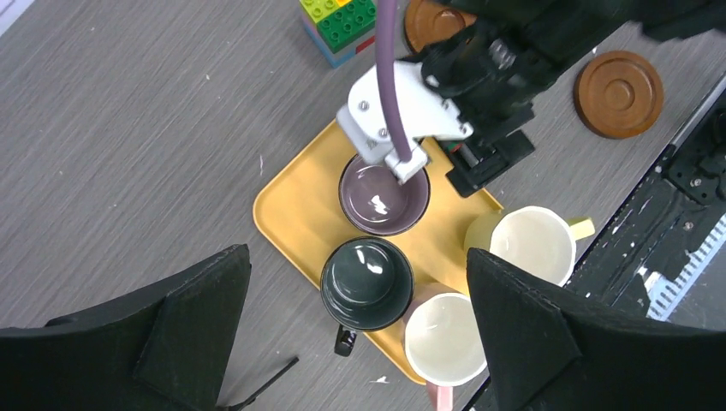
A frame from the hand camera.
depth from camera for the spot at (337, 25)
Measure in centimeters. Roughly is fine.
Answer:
39 cm, roughly.
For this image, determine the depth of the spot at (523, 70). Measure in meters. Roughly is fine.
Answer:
About 0.21 m.
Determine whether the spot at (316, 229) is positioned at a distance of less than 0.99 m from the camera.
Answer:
yes
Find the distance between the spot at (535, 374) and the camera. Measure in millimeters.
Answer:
Estimated at 90 mm.
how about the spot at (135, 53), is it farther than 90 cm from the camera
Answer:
no
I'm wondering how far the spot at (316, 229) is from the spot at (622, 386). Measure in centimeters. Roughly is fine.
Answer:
Estimated: 39 cm.
